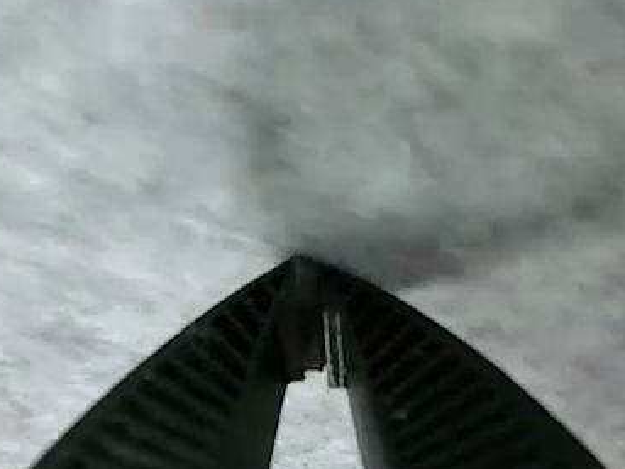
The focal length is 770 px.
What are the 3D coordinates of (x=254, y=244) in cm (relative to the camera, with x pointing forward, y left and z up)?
(12.2, 0.9, -0.2)

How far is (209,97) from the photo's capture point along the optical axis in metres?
0.10

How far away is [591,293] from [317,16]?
0.07 meters

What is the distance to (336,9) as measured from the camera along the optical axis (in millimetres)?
89

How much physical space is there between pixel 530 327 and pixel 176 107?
0.07m

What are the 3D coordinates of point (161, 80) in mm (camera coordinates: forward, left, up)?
(98, 19, 20)

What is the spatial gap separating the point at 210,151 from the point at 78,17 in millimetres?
25

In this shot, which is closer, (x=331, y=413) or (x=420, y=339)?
(x=420, y=339)

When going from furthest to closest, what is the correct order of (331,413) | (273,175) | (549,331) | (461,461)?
1. (331,413)
2. (549,331)
3. (273,175)
4. (461,461)

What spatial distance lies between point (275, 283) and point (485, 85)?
0.05 m

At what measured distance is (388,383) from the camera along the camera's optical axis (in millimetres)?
104

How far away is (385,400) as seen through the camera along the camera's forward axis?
10.1cm

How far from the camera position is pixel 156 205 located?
116 millimetres

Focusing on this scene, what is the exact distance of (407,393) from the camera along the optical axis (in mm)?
101

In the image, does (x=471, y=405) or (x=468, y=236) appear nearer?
(x=471, y=405)

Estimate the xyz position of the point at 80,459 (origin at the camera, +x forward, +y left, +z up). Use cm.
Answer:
(9.1, 2.6, -2.5)

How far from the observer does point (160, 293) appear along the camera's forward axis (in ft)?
0.43

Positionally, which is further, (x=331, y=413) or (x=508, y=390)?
(x=331, y=413)

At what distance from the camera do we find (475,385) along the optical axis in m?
0.10

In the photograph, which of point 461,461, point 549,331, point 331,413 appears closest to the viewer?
point 461,461

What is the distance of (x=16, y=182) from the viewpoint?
11.3cm

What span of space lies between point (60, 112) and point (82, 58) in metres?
0.01
